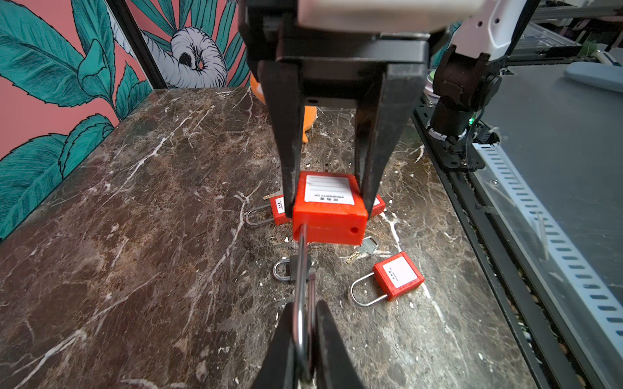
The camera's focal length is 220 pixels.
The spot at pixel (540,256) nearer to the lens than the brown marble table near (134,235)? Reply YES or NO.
YES
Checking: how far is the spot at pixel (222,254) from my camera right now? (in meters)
approximately 0.31 meters
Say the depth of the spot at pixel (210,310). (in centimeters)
approximately 27 centimeters
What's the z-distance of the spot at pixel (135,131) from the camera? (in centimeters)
approximately 52 centimeters
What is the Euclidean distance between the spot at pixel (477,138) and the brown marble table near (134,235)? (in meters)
approximately 0.63 meters
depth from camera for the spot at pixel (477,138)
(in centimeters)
approximately 43 centimeters
